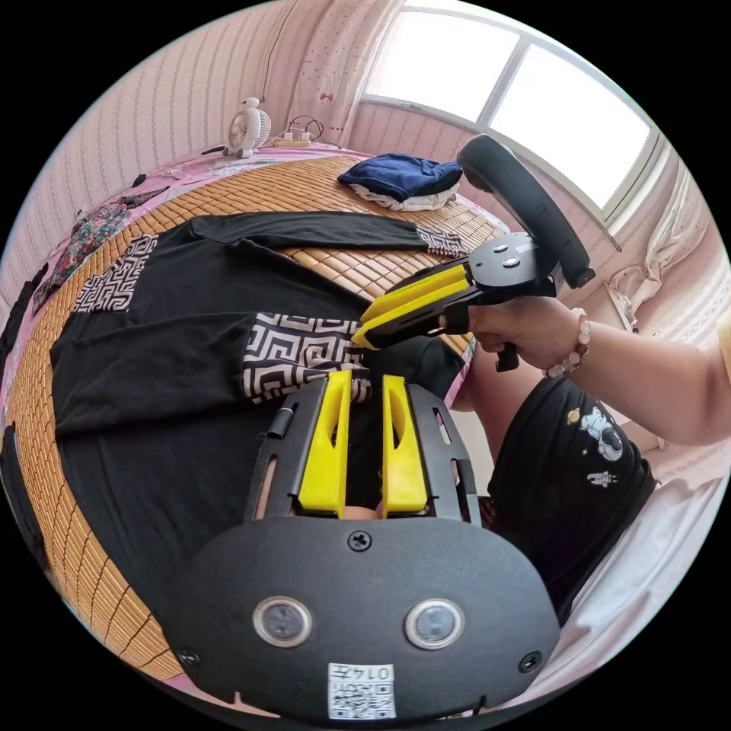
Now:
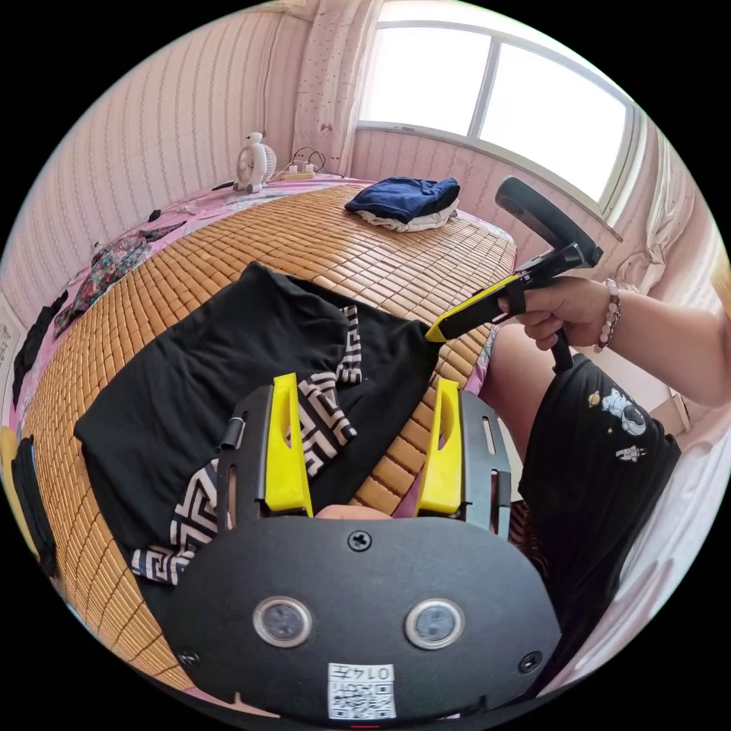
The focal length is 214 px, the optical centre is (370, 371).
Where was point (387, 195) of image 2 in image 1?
[385, 171]
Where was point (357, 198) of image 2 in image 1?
[352, 170]
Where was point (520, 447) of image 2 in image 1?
[494, 448]
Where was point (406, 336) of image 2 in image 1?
moved
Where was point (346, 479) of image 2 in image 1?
hidden
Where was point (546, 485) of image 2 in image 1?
[516, 491]
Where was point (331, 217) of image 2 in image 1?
[322, 188]
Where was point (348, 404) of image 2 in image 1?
hidden
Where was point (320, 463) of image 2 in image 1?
hidden
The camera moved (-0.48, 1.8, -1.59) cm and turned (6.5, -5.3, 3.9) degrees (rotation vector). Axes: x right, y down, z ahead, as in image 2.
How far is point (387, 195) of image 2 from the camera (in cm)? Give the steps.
In image 1: (385, 171)
Lens distortion: too large to triangulate
Depth by eye ≈ 46.3 cm
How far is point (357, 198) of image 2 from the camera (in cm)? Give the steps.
In image 1: (352, 170)
Lens distortion: too large to triangulate
Depth by eye ≈ 51.1 cm
